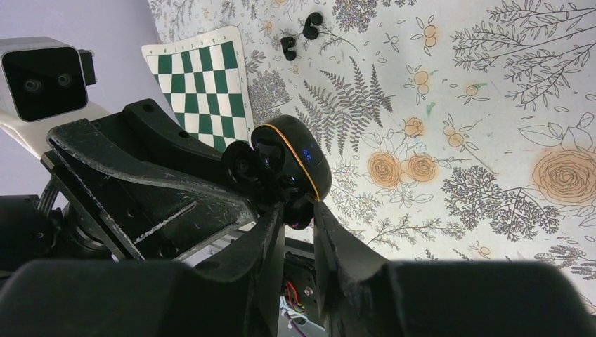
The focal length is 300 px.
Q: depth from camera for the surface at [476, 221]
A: about 26.5cm
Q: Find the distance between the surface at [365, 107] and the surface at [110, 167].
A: about 23.2cm
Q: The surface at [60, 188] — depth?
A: about 17.8cm
